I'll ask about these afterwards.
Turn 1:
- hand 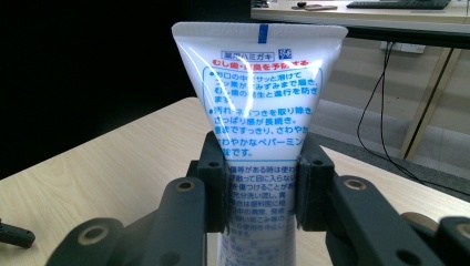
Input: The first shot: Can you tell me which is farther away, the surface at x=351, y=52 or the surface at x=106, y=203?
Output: The surface at x=351, y=52
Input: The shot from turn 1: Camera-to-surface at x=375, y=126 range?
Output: 54.3in
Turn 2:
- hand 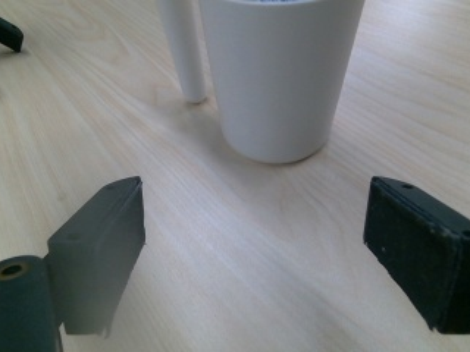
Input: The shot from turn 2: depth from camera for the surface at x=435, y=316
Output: 2.8in
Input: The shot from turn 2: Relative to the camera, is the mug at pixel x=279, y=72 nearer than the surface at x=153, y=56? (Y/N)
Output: Y
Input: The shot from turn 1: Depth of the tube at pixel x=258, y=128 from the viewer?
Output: 3.2in
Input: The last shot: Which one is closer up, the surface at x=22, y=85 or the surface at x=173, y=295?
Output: The surface at x=173, y=295
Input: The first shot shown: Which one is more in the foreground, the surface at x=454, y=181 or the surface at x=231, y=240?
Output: The surface at x=231, y=240
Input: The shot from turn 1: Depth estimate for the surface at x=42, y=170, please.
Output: 17.1in
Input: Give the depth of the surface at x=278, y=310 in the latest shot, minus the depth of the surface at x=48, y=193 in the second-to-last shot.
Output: -9.5in
